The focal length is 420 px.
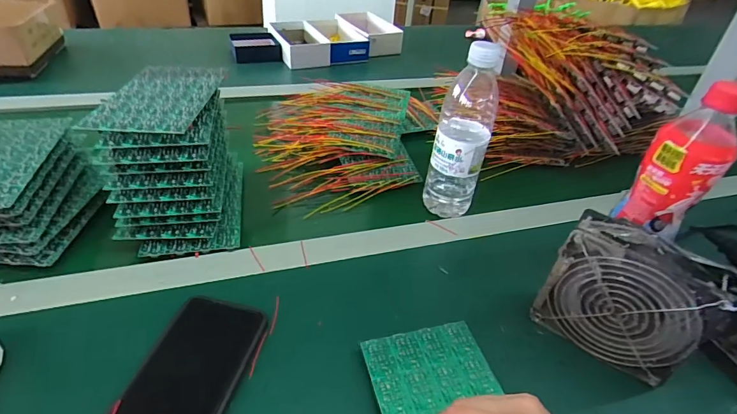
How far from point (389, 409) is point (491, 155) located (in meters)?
0.455

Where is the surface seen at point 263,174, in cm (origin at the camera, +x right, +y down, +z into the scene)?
(-14.7, -4.5, 59.4)

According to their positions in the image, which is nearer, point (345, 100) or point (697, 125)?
point (697, 125)

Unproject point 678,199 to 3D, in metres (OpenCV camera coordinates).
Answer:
(0.295, -0.007, 0.404)

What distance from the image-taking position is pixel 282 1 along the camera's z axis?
89.93 inches

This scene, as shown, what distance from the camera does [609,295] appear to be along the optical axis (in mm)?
357

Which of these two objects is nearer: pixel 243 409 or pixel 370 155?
pixel 243 409

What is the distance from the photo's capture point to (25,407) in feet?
1.110

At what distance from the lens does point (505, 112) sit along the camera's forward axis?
61.2 centimetres

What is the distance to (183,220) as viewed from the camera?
45.5 cm

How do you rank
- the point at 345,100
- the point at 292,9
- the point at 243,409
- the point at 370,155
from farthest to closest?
the point at 292,9, the point at 345,100, the point at 370,155, the point at 243,409

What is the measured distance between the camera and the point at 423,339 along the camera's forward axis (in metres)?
0.382

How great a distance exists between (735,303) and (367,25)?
1.053m

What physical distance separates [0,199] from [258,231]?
0.785 feet

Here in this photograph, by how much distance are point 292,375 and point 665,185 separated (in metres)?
0.388

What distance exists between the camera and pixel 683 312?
1.080ft

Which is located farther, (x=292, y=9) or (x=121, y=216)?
(x=292, y=9)

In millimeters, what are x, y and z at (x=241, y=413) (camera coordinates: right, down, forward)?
(-99, 161, 331)

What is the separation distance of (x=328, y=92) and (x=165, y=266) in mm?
397

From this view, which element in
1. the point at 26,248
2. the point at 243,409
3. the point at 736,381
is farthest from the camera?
the point at 26,248

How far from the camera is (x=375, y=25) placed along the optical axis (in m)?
1.135

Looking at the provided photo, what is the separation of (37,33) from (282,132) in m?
0.538

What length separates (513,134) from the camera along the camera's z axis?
62.9 cm
